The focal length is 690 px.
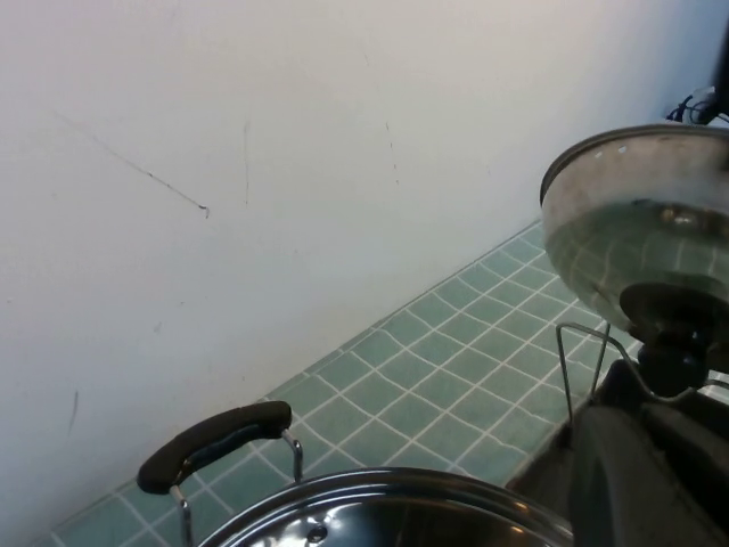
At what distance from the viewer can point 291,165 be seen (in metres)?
0.49

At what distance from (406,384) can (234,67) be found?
31.5 centimetres

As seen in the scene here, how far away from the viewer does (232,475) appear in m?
0.53

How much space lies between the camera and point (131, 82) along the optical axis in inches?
14.58

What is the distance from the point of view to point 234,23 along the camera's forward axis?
0.40 m

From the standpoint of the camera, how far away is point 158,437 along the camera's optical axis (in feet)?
1.65

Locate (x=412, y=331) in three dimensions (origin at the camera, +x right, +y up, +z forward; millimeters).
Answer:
(51, -48, 679)

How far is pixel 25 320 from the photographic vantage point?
1.258 ft

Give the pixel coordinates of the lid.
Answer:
[638, 215]

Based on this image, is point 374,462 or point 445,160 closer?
point 374,462

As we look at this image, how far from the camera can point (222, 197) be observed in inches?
17.82

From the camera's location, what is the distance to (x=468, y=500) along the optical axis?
1.196 ft

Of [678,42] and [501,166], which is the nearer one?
[501,166]

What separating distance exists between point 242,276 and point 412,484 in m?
0.20

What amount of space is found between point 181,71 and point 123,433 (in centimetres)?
24.6

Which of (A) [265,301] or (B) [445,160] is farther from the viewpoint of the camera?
(B) [445,160]

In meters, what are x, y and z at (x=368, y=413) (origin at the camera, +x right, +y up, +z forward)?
(0.006, -0.110, 0.577)

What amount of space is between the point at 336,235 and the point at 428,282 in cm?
17.7
